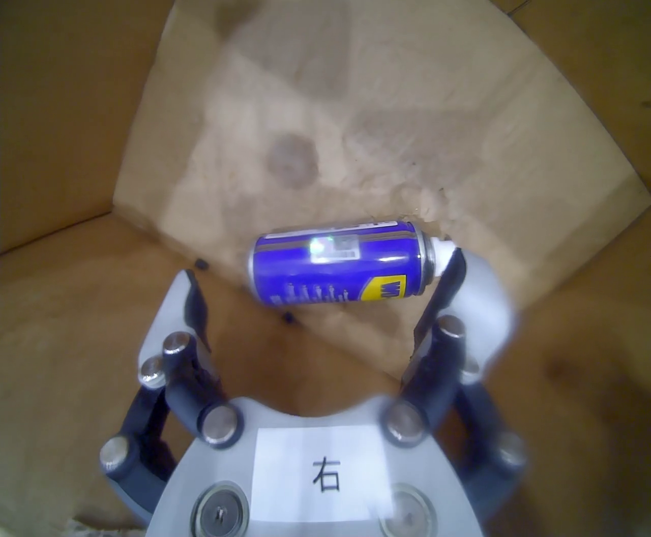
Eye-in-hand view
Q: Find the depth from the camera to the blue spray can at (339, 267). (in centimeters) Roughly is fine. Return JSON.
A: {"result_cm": 13}
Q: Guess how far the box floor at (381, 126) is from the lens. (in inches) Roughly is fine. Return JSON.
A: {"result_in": 5}
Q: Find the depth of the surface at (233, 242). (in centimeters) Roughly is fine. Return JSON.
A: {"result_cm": 17}
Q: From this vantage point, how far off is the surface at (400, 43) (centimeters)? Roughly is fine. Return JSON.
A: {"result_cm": 11}
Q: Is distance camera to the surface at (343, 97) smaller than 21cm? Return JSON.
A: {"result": true}
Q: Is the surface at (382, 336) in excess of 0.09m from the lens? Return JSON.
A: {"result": true}
